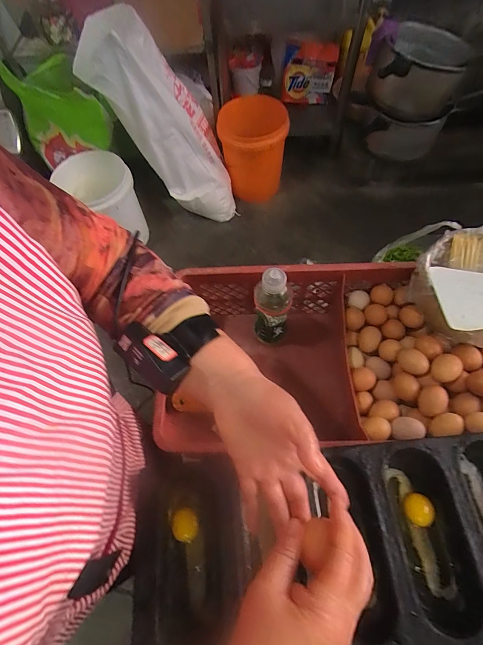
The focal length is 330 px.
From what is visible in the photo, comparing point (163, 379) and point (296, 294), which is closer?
point (163, 379)

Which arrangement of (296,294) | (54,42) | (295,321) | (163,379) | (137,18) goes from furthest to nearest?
(54,42)
(137,18)
(295,321)
(296,294)
(163,379)

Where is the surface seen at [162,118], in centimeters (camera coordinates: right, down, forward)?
(-28.3, -73.0, 117.0)

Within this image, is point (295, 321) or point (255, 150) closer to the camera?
point (295, 321)

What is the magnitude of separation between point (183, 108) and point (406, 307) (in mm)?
1123

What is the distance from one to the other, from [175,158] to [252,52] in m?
0.585

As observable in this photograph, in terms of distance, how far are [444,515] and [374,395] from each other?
229mm

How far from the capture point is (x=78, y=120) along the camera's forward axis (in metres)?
1.097

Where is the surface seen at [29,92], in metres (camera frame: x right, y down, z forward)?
(-0.716, -0.777, 1.103)

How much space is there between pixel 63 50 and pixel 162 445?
57.65 inches

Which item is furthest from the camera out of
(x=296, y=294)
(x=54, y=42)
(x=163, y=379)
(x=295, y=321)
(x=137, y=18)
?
(x=54, y=42)

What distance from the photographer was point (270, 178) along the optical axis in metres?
1.439

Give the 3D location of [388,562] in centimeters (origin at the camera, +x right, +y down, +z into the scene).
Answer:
(16.8, 27.5, 37.4)

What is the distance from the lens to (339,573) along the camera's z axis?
23.0 centimetres

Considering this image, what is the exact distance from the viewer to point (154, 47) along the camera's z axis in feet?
3.578

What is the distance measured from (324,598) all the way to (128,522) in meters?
0.267

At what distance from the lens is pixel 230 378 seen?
298 millimetres

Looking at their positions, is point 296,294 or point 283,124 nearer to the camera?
point 296,294

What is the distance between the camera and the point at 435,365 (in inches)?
21.56

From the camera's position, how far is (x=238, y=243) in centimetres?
162.6

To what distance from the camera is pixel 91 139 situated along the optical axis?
119.0cm

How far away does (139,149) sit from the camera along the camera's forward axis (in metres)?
1.307

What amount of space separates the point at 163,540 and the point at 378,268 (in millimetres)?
553
